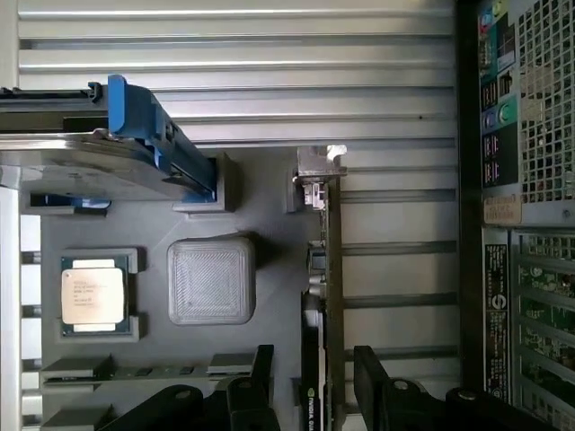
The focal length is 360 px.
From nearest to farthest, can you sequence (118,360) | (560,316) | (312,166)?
(312,166) → (560,316) → (118,360)

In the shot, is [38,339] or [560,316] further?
[38,339]

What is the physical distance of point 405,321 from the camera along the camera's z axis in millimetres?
261

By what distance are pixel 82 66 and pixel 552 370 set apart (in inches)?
14.84

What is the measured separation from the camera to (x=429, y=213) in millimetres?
263

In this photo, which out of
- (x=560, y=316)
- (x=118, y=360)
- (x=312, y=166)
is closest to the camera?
(x=312, y=166)

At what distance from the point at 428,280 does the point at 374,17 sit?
7.98 inches

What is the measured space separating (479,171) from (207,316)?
0.22 metres

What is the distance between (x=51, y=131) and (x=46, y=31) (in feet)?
0.74

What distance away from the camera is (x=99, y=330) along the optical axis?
23.5 cm

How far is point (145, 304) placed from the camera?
0.25 meters

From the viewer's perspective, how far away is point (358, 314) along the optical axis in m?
0.26

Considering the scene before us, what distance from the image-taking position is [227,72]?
10.38 inches

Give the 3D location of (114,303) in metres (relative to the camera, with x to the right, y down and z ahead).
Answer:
(-0.115, 0.056, 0.235)

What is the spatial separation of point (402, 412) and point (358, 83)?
0.23 m

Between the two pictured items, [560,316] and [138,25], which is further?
[138,25]

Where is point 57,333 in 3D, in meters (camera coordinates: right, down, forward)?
(-0.155, 0.077, 0.236)

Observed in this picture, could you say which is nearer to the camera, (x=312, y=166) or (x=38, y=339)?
(x=312, y=166)

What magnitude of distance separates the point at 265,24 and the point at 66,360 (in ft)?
0.92

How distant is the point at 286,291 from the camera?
25.5 centimetres

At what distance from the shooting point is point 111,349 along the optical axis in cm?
24.6

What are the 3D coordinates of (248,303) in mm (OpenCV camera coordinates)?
(-13, 28, 116)

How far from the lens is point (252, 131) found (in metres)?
0.26
